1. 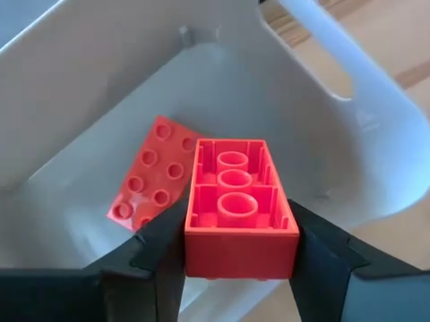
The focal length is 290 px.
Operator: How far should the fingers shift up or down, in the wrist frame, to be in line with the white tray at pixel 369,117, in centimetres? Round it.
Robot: Up 3 cm.
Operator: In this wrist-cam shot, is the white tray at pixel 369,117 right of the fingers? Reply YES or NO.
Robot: YES.
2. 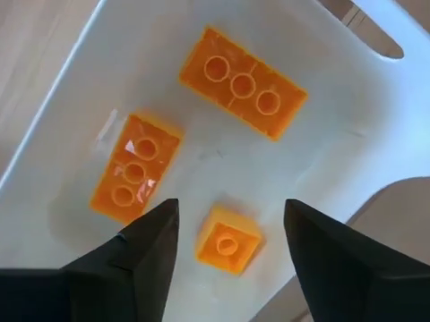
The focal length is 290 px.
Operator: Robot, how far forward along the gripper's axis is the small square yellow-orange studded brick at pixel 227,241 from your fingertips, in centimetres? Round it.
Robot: 7 cm.
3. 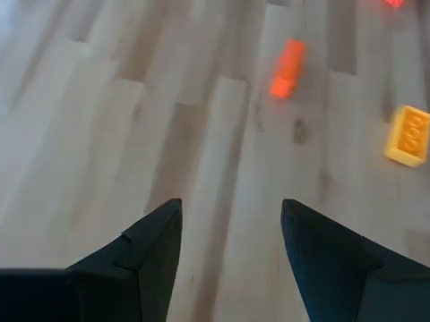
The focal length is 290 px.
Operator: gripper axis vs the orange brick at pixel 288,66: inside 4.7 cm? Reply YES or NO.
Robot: NO.
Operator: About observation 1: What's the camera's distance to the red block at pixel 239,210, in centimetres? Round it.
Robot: 10 cm.
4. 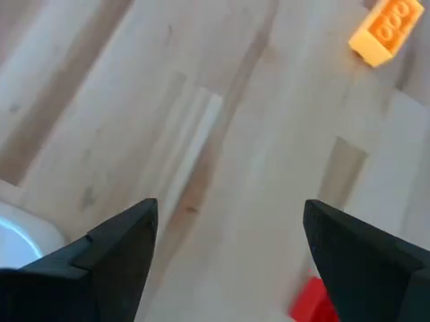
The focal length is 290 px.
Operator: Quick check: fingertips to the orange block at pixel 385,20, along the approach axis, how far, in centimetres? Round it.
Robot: 17 cm.
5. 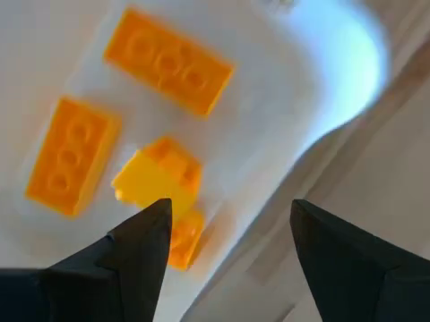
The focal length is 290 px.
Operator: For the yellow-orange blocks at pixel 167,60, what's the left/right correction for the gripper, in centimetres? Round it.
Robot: Left 3 cm.
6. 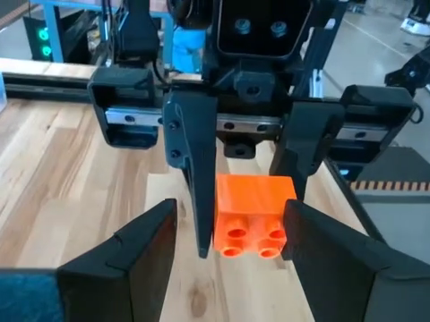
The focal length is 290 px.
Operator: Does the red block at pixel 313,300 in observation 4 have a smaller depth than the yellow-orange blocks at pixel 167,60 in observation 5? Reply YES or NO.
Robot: NO.
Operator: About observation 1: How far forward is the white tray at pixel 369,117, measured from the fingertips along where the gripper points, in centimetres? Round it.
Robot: 2 cm.
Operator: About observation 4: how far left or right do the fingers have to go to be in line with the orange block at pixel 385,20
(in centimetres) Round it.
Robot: Right 13 cm.
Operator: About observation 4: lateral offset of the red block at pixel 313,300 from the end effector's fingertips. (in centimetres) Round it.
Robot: Right 6 cm.
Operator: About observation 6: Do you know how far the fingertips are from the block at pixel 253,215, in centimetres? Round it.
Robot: 1 cm.
